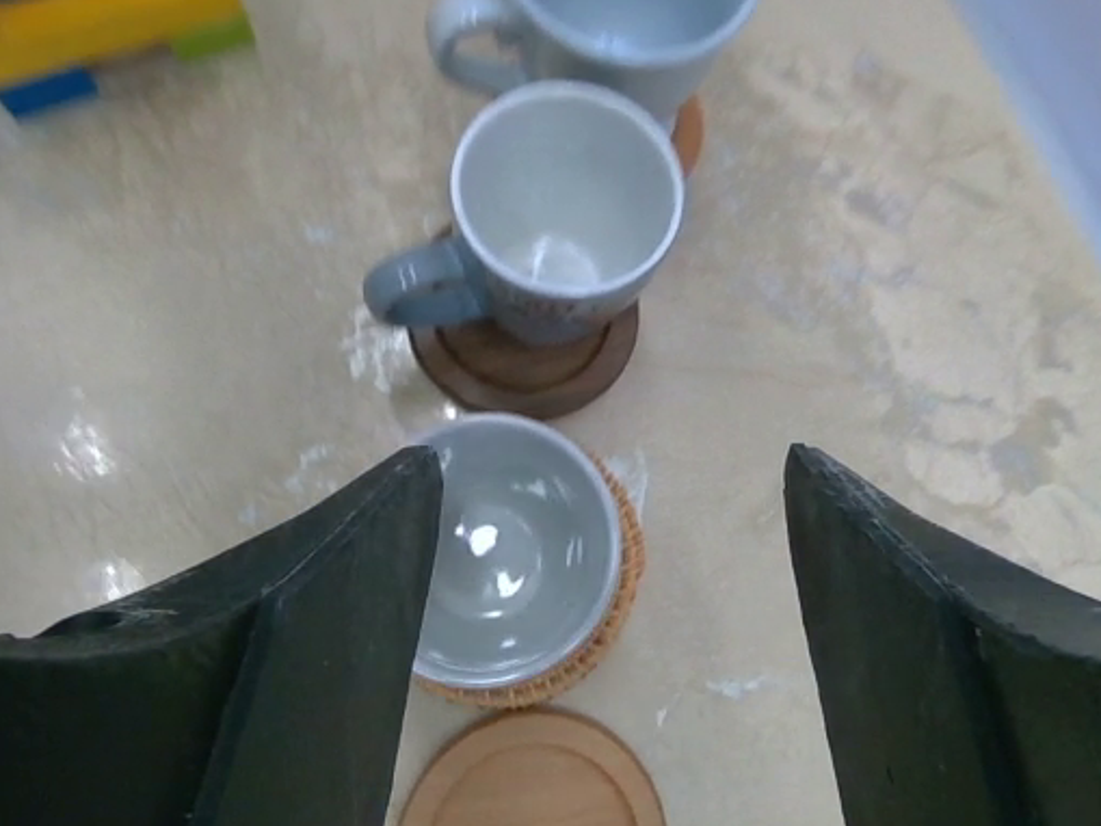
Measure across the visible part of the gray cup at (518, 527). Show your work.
Actual span ~ 6.6 cm
Edge pixels: (516, 683), (521, 419)
Apparent span = sqrt((521 - 516)**2 + (683 - 419)**2) = 264 px
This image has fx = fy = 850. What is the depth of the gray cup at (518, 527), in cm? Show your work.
Distance from the camera = focal length * actual span / apparent span = 850 * 6.6 / 264 = 21.2 cm
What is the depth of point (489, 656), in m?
0.213
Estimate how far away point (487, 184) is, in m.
0.267
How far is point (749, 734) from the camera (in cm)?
30.2
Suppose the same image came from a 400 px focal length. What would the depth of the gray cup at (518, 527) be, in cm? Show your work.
Distance from the camera = focal length * actual span / apparent span = 400 * 6.6 / 264 = 10.0 cm
